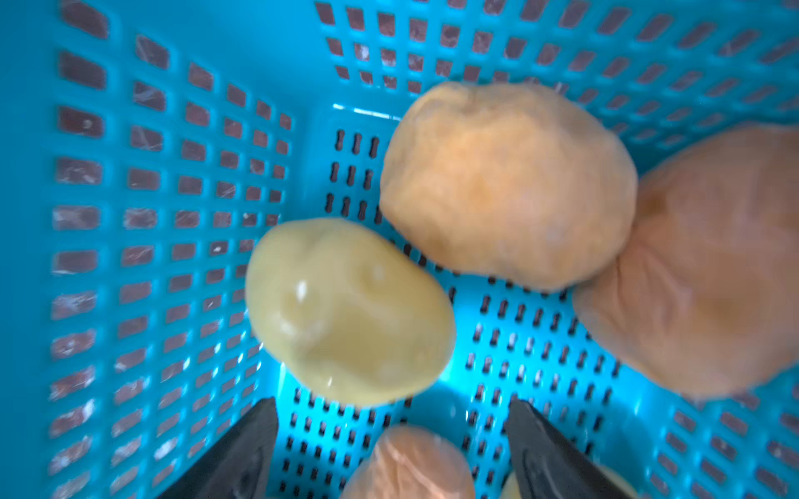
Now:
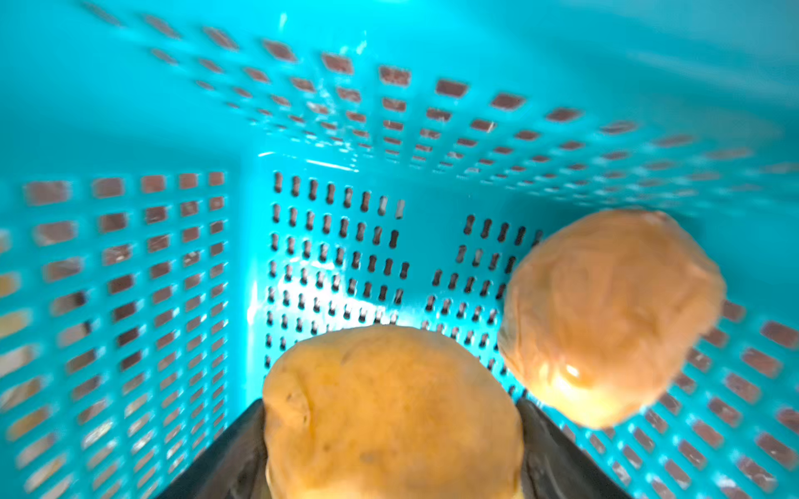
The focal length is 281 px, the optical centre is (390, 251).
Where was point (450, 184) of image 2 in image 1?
hidden
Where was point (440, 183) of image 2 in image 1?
hidden
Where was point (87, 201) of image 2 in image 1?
[176, 79]
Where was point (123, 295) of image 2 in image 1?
[185, 203]
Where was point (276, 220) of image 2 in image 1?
[334, 181]
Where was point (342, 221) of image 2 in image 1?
hidden
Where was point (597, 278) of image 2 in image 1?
[734, 189]
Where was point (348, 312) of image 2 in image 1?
hidden
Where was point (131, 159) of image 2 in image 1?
[221, 58]
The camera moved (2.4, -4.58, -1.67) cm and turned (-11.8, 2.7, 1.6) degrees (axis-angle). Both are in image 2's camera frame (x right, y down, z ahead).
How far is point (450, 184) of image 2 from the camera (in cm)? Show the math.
In image 1: hidden, so can't triangulate
Estimated depth ~ 13.4 cm
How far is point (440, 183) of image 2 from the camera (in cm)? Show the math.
In image 1: hidden, so can't triangulate
Estimated depth ~ 13.5 cm
